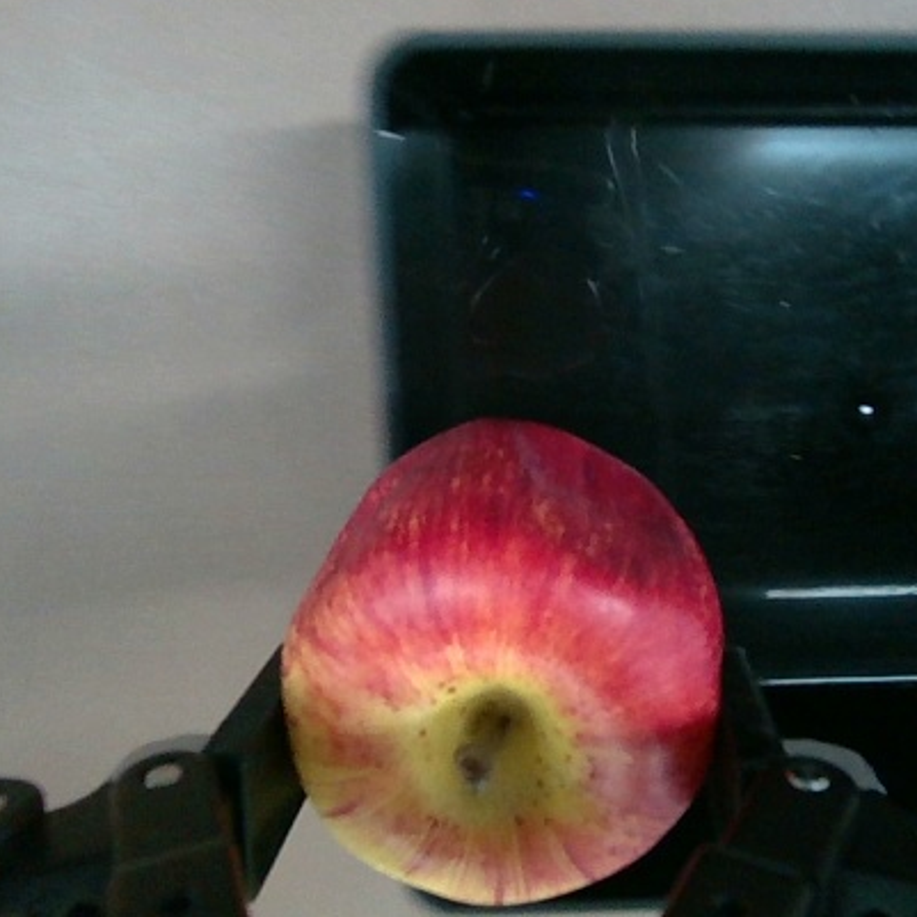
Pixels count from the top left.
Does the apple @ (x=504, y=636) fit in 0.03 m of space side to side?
no
